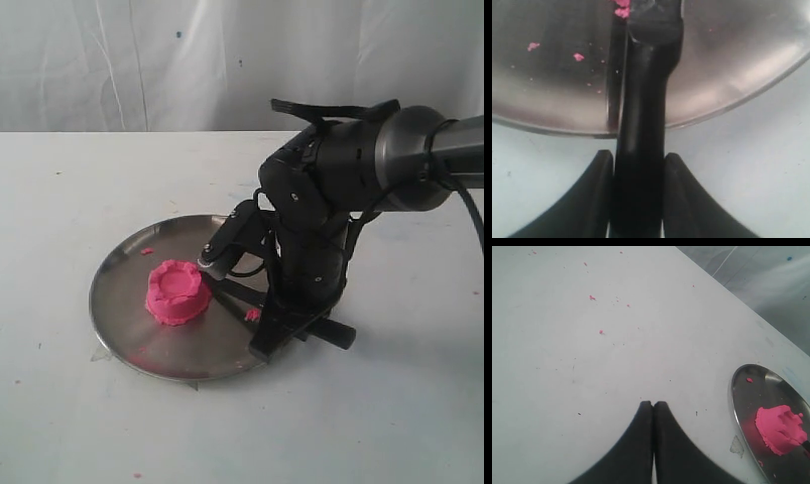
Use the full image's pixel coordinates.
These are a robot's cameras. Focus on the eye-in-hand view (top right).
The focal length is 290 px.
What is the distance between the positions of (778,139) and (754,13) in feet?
0.247

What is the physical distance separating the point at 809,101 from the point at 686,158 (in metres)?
0.077

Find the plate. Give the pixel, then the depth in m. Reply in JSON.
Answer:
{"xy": [736, 55], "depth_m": 0.145}

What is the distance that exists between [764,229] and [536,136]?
6.25 inches

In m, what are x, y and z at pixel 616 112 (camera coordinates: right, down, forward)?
(-0.016, -0.003, 0.135)

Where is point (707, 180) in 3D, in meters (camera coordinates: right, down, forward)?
(0.033, 0.036, 0.175)

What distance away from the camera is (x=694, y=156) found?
16.6 centimetres

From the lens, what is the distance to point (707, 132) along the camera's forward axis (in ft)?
0.533

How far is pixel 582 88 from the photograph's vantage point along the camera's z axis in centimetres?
13.3

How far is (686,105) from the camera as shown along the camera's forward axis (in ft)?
0.464

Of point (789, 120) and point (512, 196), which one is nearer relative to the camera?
point (512, 196)

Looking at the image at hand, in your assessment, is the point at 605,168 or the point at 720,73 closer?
the point at 605,168

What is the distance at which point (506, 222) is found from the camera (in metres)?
0.151

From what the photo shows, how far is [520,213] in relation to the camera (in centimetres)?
15.1

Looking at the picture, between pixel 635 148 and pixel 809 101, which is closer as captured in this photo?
pixel 635 148

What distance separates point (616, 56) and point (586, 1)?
0.085 feet

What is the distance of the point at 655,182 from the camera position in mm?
108

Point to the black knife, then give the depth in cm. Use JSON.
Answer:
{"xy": [644, 102], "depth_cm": 10.8}

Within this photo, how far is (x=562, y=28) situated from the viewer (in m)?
0.123
